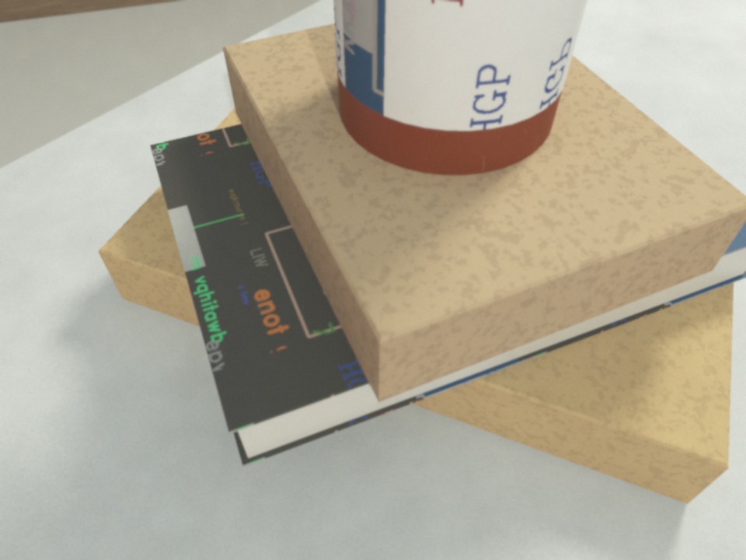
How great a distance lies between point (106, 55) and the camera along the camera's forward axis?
1893 mm

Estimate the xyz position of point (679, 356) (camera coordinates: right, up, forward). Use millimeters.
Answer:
(96, -24, 187)

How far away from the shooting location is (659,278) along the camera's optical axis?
16.7cm

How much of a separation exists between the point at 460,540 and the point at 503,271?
88mm

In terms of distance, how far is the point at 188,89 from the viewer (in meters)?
0.333

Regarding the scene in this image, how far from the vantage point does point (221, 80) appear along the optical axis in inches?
13.31

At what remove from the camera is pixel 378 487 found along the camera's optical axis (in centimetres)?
19.0

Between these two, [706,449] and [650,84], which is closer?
[706,449]

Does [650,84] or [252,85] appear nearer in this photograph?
[252,85]

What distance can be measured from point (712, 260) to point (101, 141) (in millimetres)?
276

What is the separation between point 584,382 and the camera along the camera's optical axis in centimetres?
18.1

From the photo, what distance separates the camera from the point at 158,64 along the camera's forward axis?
6.105 feet

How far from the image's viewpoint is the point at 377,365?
14.0 cm

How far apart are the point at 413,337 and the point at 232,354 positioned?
2.14 inches

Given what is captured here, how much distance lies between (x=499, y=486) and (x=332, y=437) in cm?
5.6

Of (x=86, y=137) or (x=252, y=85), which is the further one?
(x=86, y=137)

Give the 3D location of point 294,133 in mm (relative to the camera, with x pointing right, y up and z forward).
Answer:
(-23, 43, 177)
